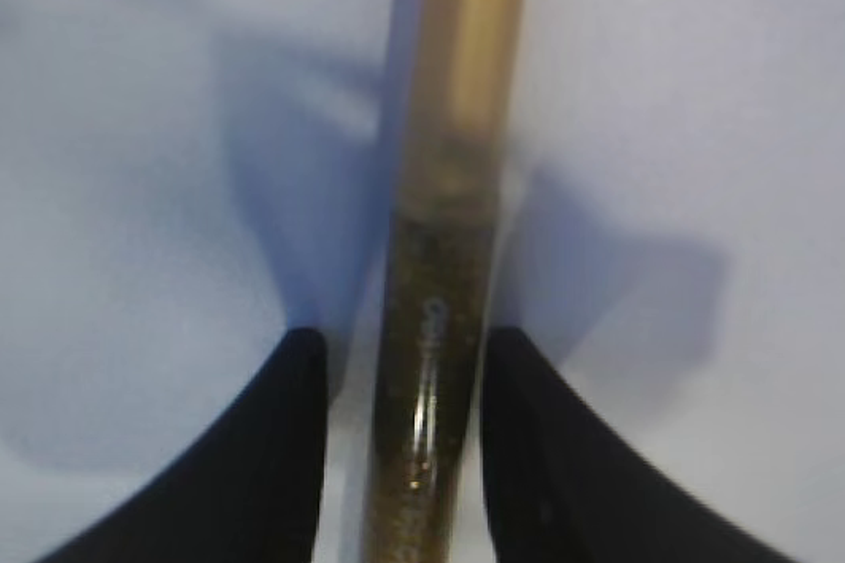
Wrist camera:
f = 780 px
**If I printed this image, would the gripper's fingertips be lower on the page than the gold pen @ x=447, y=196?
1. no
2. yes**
2

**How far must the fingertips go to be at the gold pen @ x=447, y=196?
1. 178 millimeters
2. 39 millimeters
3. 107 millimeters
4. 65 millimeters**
2

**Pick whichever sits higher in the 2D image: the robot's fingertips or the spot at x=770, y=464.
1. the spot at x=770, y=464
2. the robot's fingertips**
2

